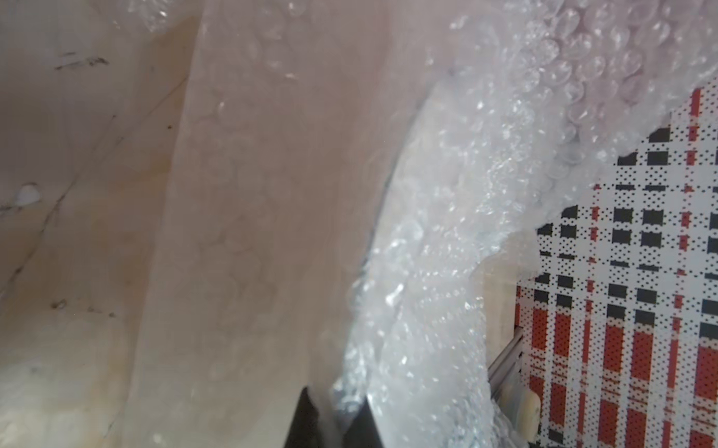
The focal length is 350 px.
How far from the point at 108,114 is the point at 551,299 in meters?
0.681

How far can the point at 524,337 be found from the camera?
66.6 cm

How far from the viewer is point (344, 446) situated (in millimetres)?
75

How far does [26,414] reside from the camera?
10.7cm

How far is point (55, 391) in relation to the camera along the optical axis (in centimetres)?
11.2

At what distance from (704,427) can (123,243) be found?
74.1 centimetres

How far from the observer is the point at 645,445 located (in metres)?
0.579

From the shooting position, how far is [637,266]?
0.566m

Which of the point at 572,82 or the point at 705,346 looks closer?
the point at 572,82

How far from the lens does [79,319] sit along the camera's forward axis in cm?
11.6

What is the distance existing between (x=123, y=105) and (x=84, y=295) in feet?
0.213

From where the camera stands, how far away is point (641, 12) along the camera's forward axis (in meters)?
0.104

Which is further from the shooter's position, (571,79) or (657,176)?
(657,176)

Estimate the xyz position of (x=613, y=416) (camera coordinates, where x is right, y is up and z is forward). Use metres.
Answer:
(0.392, -0.280, 0.600)

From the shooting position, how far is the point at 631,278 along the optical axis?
22.48 inches

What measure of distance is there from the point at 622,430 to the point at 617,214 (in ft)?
1.024

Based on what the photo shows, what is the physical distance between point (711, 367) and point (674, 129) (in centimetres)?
30.9

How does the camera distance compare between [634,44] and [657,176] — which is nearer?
[634,44]

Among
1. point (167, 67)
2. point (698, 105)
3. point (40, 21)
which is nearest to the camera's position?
point (40, 21)

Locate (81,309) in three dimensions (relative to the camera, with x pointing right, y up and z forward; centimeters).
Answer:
(-9.7, -2.8, 11.6)

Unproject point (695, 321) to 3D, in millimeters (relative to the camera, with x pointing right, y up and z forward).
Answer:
(462, -125, 535)

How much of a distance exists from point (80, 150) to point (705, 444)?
77.4 cm

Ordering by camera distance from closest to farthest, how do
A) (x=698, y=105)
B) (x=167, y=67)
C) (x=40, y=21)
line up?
(x=40, y=21)
(x=167, y=67)
(x=698, y=105)
